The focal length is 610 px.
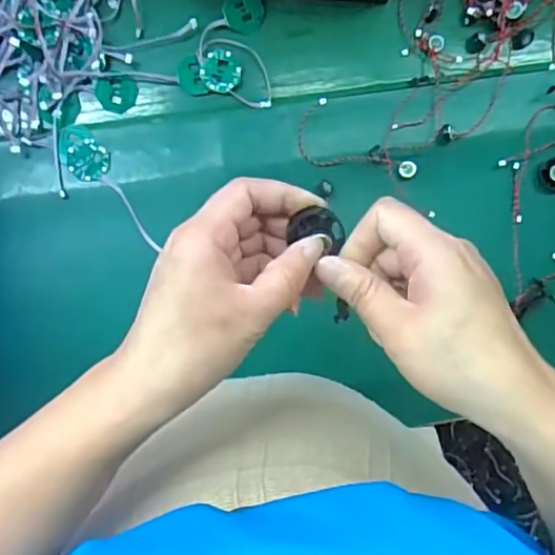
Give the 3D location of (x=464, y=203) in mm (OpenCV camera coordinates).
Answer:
(166, -66, 537)

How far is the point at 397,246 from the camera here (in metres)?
0.279

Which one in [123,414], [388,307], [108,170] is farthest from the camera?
[108,170]

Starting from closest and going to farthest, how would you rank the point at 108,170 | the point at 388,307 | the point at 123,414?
the point at 123,414
the point at 388,307
the point at 108,170

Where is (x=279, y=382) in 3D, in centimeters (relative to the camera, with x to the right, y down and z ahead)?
(0.1, 6.7, 39.1)

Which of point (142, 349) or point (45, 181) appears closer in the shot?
point (142, 349)

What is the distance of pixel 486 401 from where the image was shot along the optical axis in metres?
0.254

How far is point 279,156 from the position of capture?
53.0cm

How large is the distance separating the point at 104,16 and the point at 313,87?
19.2 centimetres

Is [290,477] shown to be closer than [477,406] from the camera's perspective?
No

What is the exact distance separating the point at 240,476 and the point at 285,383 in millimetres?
95

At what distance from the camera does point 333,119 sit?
1.732 ft

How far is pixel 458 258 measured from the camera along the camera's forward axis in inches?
10.36

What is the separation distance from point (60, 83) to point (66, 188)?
0.288 ft

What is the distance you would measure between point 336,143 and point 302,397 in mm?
249

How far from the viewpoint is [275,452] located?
31.8 cm

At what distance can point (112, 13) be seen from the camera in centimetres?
53.0

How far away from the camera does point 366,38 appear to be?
54.1 cm

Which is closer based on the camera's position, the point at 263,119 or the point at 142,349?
the point at 142,349

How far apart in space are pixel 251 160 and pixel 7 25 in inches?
8.89

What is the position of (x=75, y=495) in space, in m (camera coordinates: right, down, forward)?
(-0.087, 0.094, 0.264)

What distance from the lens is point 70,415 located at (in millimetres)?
267

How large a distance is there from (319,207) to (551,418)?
14.4 centimetres
